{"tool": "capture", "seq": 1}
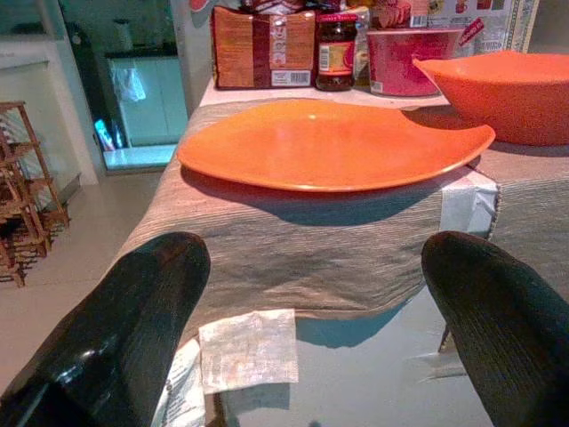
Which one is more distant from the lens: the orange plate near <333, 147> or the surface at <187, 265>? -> The orange plate near <333, 147> is further away.
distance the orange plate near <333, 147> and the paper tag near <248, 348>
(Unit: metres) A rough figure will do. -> It comes to 0.17 m.
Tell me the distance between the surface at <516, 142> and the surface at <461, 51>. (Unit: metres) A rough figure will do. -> 0.33 m
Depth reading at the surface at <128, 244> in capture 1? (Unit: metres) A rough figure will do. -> It's roughly 0.20 m from the lens.
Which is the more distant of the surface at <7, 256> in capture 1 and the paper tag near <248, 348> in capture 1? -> The surface at <7, 256> in capture 1, it's more distant.
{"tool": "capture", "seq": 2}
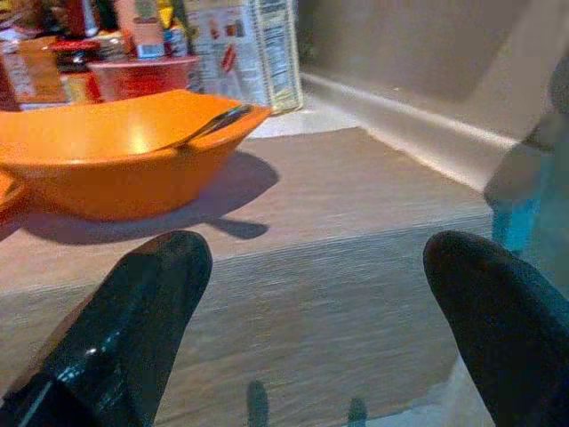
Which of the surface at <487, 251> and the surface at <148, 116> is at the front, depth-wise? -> Should be the surface at <487, 251>.
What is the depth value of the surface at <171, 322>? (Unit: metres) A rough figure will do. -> 0.08 m or so.
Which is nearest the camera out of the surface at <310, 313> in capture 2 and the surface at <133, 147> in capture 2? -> The closer one is the surface at <310, 313> in capture 2.
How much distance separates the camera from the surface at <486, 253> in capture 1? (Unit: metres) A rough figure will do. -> That's 0.08 m.
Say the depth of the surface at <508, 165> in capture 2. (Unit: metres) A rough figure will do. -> Somewhere near 0.24 m.
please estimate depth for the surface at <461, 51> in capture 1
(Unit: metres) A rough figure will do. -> 0.56 m.
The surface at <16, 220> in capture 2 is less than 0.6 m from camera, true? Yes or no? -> Yes.
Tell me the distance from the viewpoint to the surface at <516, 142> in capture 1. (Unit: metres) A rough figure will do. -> Its depth is about 0.30 m.
